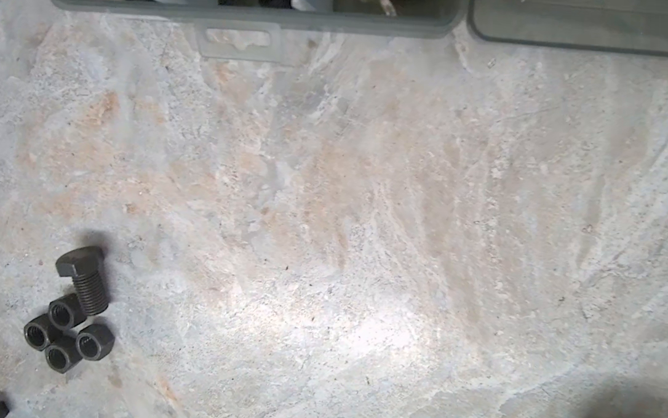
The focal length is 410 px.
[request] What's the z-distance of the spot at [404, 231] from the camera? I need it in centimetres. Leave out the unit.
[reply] 23.7
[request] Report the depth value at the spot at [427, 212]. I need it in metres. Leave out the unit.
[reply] 0.232
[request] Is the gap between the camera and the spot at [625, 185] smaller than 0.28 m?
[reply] yes
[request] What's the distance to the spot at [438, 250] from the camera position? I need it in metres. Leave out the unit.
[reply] 0.234
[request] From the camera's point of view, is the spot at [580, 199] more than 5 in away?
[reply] yes
